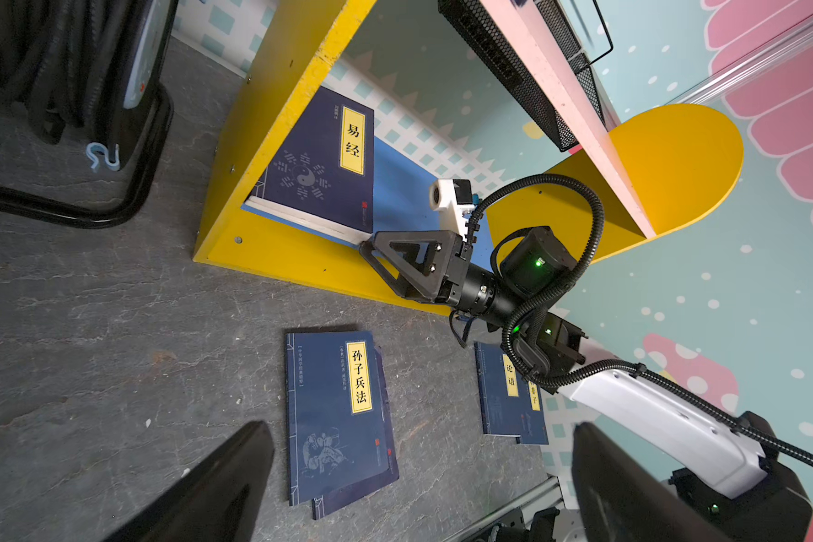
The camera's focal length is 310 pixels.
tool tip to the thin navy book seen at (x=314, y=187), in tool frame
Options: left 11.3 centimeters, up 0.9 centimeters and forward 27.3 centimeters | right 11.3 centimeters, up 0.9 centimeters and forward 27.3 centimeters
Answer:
left 11.3 centimeters, up 0.9 centimeters and forward 27.3 centimeters
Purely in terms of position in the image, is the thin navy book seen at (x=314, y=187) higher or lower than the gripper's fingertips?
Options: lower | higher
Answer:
higher
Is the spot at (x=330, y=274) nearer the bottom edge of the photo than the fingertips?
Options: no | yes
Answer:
no
